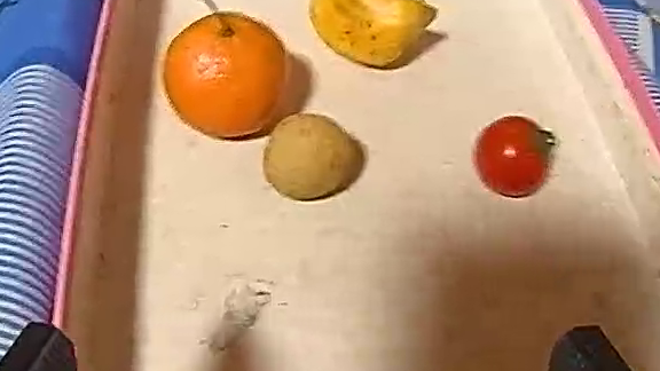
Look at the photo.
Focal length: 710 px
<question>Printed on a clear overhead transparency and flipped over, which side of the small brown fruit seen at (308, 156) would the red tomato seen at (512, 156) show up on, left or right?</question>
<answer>left</answer>
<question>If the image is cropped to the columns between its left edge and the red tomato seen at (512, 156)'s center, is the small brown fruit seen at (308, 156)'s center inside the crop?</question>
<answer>yes</answer>
